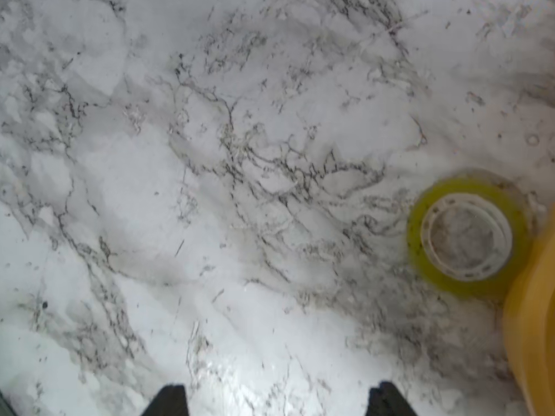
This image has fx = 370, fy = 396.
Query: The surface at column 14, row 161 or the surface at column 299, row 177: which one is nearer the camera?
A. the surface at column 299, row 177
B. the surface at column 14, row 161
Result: A
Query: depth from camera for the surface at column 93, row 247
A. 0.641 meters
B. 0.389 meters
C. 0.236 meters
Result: C
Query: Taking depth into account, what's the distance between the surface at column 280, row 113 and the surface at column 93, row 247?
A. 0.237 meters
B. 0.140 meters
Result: B
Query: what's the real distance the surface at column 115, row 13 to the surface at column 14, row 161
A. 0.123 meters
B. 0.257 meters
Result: A
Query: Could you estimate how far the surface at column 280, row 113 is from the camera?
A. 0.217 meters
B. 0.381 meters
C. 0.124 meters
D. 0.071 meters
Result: A
